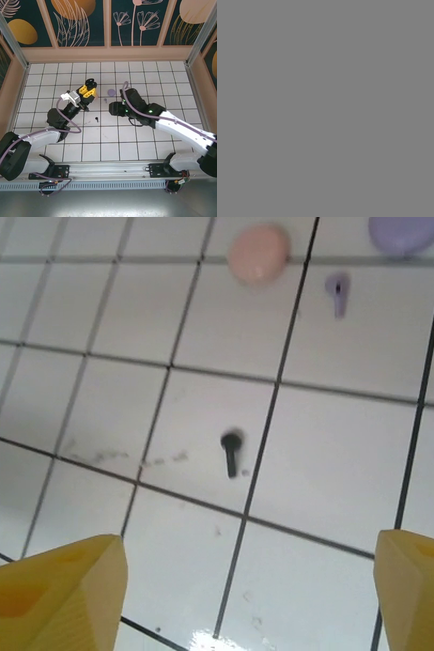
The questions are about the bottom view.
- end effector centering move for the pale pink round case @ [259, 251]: Right 1 cm, up 3 cm.
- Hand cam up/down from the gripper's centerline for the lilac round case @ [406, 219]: Up.
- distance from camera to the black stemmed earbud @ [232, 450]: 31 cm.
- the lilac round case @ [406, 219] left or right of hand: Right.
